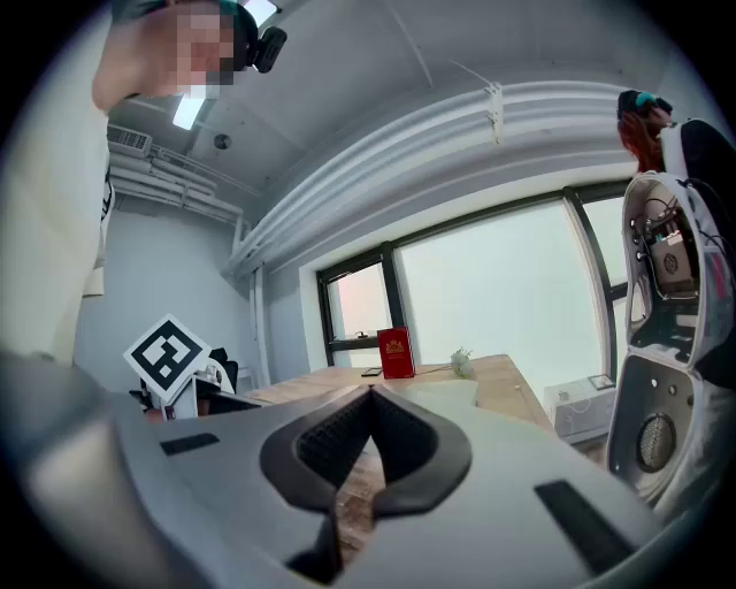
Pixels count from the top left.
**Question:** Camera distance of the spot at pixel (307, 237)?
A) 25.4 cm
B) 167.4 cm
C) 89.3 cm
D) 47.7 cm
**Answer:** B) 167.4 cm

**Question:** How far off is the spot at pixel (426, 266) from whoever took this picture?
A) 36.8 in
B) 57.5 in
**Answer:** B) 57.5 in

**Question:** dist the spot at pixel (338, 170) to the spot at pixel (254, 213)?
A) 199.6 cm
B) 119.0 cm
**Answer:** A) 199.6 cm

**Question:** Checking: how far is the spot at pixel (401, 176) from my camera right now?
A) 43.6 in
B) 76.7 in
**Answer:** A) 43.6 in

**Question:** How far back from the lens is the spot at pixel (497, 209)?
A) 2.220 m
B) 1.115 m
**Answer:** B) 1.115 m

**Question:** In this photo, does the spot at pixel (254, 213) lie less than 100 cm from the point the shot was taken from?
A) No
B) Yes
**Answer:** A) No

